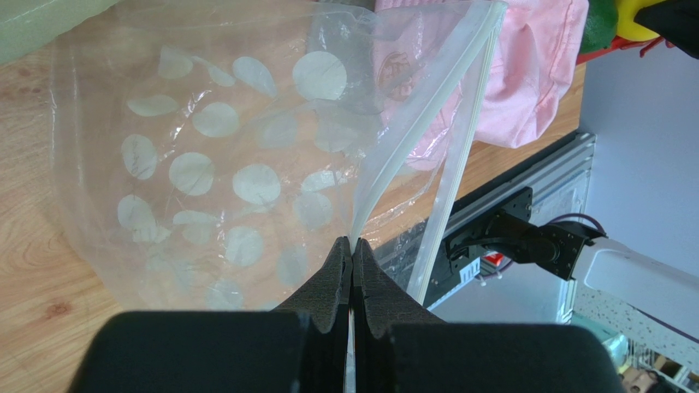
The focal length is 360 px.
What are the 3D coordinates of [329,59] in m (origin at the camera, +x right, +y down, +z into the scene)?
(-0.022, -0.126, 0.317)

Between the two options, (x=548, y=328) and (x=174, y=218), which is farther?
(x=174, y=218)

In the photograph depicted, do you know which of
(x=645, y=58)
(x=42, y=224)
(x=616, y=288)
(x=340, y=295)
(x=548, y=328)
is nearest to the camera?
(x=548, y=328)

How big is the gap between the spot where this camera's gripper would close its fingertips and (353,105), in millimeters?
206

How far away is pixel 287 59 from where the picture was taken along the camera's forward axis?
308 mm

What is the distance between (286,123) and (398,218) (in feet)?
0.667

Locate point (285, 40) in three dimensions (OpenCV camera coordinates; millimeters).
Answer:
(-59, -137, 302)

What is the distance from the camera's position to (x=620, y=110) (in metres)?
0.630

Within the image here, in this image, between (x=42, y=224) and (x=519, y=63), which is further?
(x=519, y=63)

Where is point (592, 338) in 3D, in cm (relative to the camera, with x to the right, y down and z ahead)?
(2.2, 1.3, 3.2)

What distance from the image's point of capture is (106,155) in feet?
0.855

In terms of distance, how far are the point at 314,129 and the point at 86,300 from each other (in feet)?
0.784

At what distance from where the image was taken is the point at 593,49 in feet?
1.293

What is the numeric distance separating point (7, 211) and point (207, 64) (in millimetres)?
171

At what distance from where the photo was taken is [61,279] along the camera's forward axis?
0.891 ft

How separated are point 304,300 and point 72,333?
0.314m

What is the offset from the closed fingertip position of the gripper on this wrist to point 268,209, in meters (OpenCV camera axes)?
(-0.081, -0.010, 0.190)

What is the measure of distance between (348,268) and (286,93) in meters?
0.245

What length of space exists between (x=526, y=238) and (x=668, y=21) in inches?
11.11

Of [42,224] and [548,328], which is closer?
[548,328]

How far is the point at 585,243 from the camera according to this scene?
444 millimetres

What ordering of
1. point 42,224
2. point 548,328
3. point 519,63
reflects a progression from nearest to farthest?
1. point 548,328
2. point 42,224
3. point 519,63

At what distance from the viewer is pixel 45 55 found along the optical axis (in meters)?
0.225

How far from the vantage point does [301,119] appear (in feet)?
1.071

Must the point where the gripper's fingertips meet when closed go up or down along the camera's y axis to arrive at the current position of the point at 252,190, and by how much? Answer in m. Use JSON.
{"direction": "up", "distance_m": 0.028}

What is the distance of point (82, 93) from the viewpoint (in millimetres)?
241

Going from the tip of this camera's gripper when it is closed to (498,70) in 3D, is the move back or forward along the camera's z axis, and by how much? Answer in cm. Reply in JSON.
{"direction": "forward", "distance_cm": 12.4}
